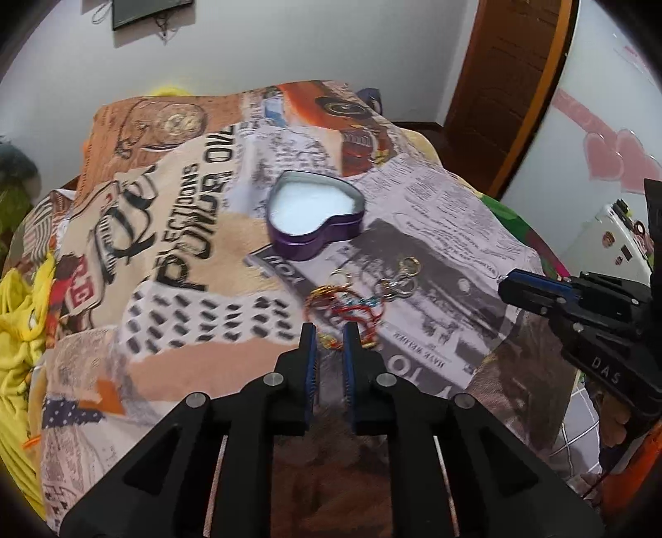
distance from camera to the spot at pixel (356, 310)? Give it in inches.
7.8 inches

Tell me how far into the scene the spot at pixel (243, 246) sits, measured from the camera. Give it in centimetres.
22.7 centimetres

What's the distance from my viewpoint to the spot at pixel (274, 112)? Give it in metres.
0.568 metres

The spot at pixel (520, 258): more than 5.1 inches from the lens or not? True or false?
True

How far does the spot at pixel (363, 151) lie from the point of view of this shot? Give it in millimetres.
365 millimetres

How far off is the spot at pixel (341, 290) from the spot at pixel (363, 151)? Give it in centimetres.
25.4 centimetres

